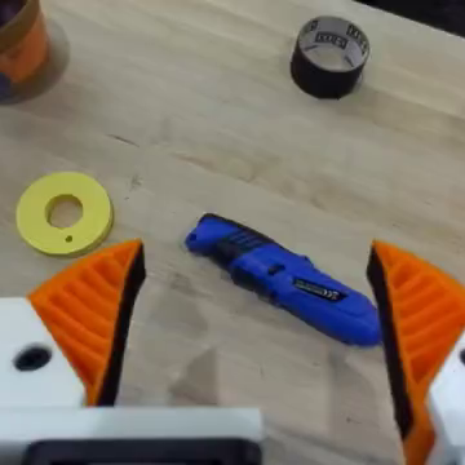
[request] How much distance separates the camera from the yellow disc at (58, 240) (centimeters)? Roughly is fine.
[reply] Around 45 centimeters.
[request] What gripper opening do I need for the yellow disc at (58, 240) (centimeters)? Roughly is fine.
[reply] The yellow disc at (58, 240): about 9 centimeters.
